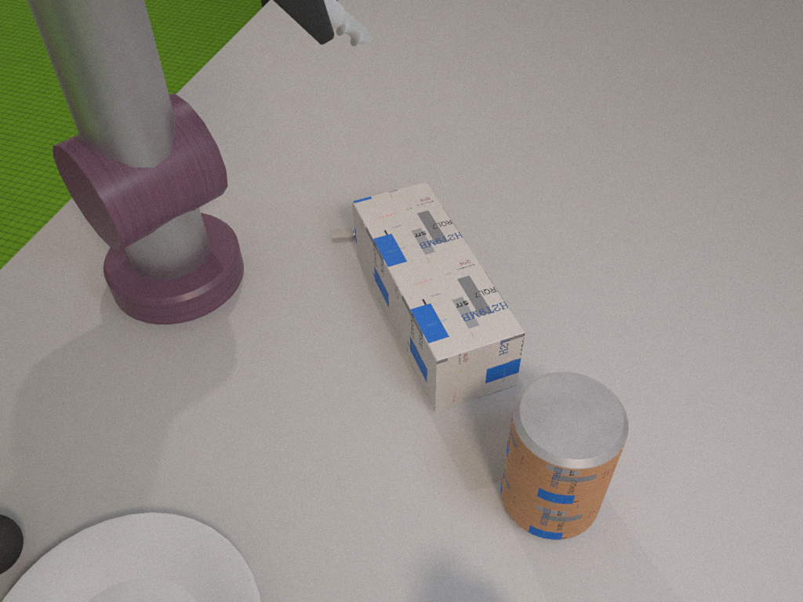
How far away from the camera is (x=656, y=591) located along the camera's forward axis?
511 millimetres

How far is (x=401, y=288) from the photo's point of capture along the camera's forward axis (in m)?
0.610

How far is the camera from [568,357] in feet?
2.127

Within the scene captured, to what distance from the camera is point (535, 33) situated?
1.027m

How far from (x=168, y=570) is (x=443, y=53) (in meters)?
0.738

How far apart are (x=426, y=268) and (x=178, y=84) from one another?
223.0cm

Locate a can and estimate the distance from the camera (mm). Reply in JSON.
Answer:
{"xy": [561, 454], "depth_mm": 459}

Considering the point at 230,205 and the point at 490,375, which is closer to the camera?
the point at 490,375

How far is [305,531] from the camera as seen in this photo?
1.789 feet

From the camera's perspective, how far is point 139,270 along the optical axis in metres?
0.670

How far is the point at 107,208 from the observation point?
569 mm

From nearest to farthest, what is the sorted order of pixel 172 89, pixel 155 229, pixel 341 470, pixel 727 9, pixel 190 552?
1. pixel 190 552
2. pixel 341 470
3. pixel 155 229
4. pixel 727 9
5. pixel 172 89

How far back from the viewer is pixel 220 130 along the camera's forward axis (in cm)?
88.7

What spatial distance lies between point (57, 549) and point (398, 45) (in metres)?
0.758

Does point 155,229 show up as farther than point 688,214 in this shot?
No

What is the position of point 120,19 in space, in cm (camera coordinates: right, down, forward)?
(-18.8, -18.8, 49.6)

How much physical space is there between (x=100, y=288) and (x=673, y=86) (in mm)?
714

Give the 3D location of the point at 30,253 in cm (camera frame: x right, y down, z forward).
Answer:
(-37.4, -4.8, 75.0)
